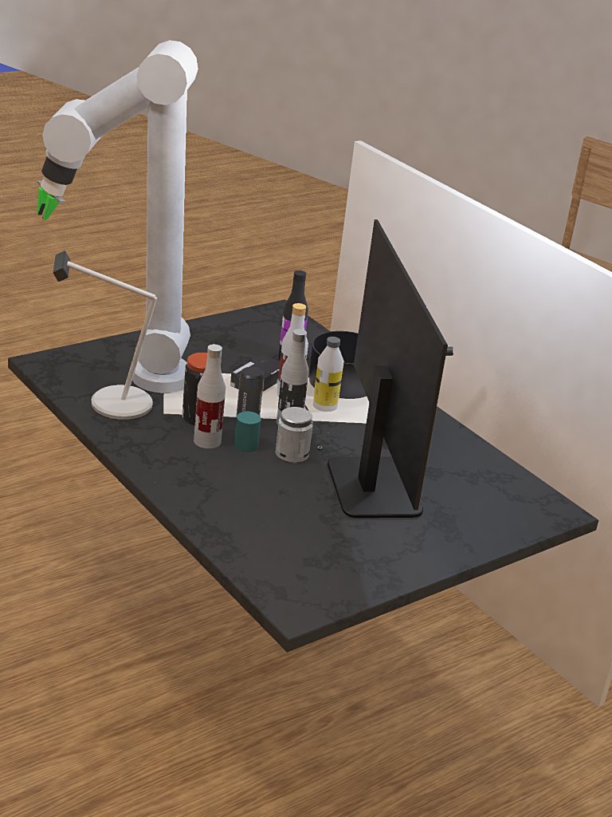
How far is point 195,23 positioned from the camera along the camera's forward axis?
624.3cm

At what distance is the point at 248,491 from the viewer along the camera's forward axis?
269.0 cm

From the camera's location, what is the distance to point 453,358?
3.286m

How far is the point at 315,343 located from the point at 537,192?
8.573ft

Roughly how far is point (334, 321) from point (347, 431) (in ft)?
2.557

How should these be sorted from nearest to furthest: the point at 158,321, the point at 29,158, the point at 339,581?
the point at 339,581 < the point at 158,321 < the point at 29,158

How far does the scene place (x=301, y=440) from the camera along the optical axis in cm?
277.2

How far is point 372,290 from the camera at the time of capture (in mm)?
2758

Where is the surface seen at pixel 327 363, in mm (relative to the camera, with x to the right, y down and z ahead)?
(48, -102, 2952)

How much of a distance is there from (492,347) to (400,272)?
0.681m

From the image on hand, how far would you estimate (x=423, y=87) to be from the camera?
5602 millimetres

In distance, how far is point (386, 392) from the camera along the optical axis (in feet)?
8.541

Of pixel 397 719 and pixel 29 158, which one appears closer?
pixel 397 719

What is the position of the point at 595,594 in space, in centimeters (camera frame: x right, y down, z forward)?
(68.1, 43.6, 305.6)

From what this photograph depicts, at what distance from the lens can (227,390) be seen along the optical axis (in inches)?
120.02

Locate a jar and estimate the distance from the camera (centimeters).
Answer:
(294, 435), 276.3 centimeters

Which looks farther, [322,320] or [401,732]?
[322,320]

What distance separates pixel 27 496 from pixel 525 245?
156.5 centimetres
